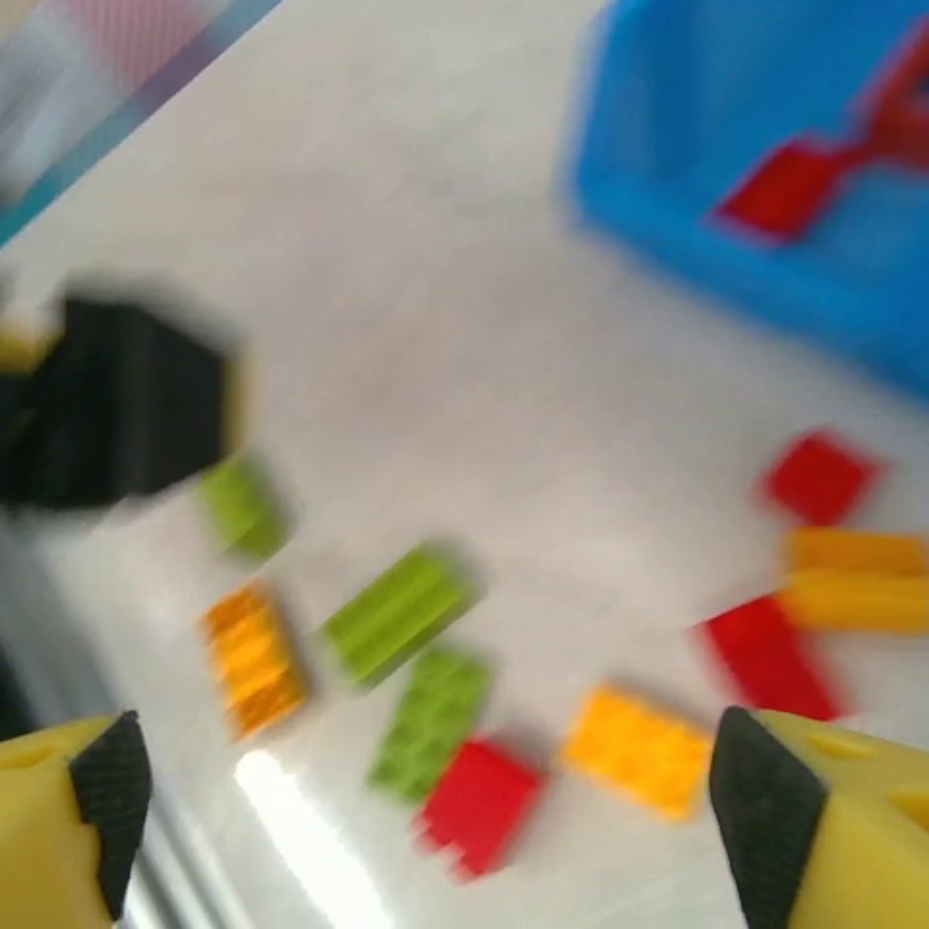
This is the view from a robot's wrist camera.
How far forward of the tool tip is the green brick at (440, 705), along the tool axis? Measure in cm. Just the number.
16.9
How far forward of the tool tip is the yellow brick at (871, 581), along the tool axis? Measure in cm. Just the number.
14.8
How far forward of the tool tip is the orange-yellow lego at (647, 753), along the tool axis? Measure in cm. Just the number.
13.2
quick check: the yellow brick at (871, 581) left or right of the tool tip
right
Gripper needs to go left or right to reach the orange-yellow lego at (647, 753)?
right
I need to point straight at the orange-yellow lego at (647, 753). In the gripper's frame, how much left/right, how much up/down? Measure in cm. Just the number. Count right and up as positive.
[8.1, -14.1]
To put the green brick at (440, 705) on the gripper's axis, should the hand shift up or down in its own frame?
down
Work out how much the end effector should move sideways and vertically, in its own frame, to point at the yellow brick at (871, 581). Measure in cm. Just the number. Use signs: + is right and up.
[15.4, -7.7]
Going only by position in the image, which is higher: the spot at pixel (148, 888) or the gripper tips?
the gripper tips
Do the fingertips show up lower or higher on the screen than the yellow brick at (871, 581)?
lower
